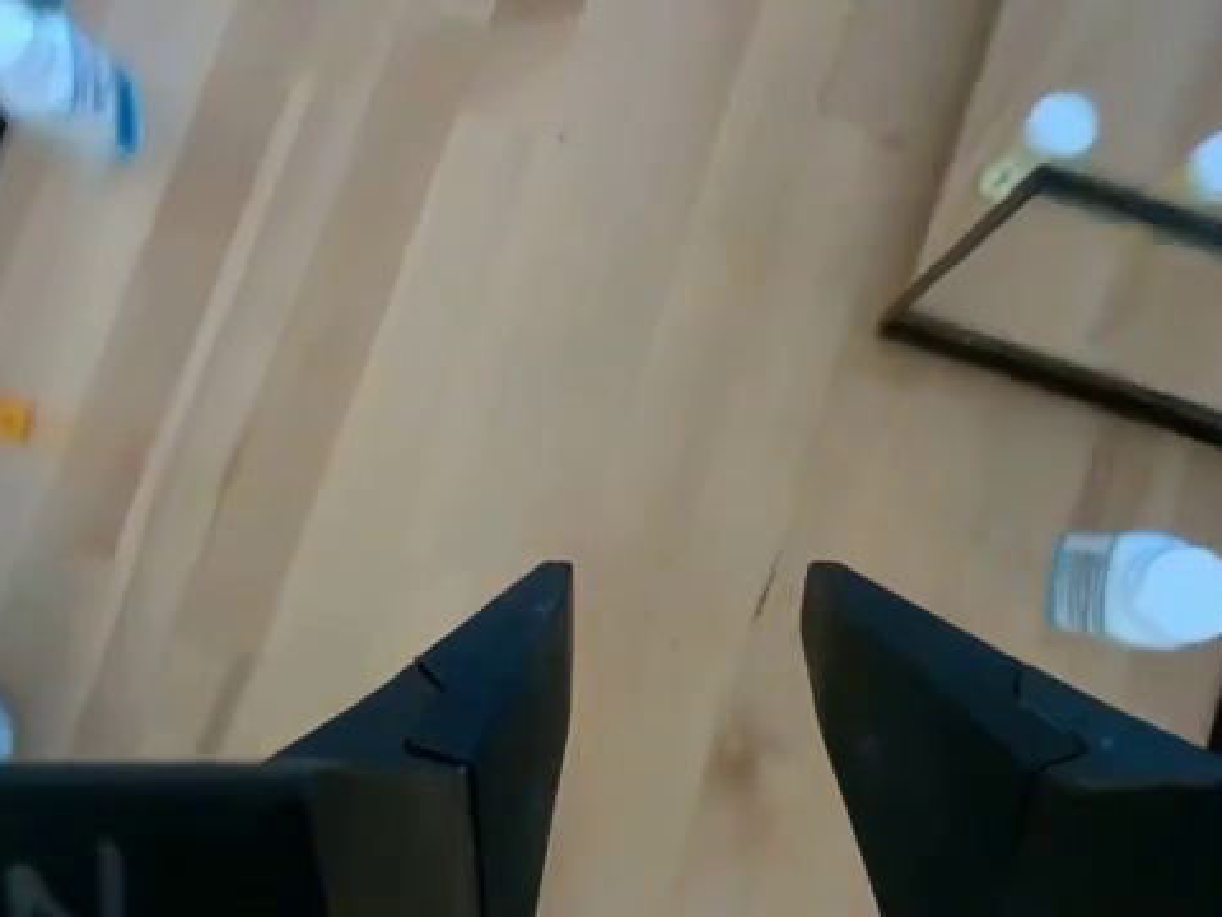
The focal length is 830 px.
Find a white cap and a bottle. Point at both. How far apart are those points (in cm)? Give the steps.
White cap: pixel (1065, 126), depth ≈ 33.4 cm
Bottle: pixel (1144, 587), depth ≈ 34.0 cm
Offset in the image plane ≈ 19.3 cm
Depth offset = 34.0 − 33.4 = 0.6 cm
Straight-line distance = √(offset in the image plane² + depth offset²) = √(19.3² + 0.6²) = 19.3 cm
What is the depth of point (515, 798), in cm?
7.2
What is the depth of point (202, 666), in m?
0.408
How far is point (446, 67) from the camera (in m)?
0.442
